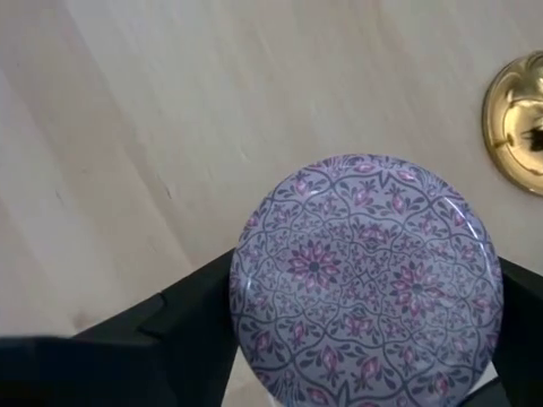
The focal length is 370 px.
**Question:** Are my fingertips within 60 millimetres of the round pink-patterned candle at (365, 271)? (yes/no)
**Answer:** yes

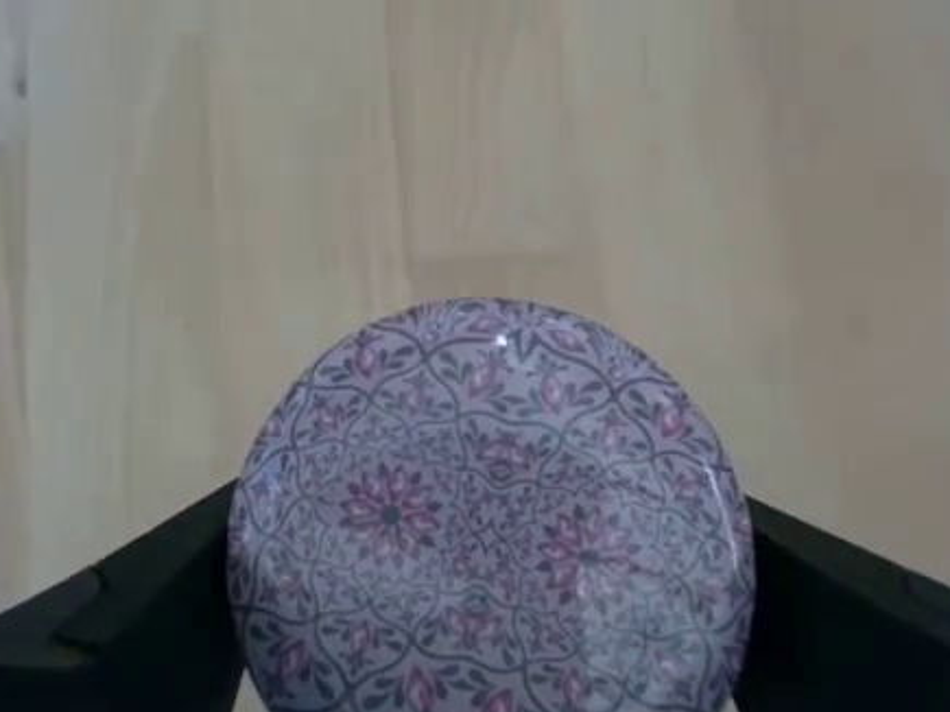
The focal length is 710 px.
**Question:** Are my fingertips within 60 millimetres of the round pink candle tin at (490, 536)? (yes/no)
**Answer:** yes

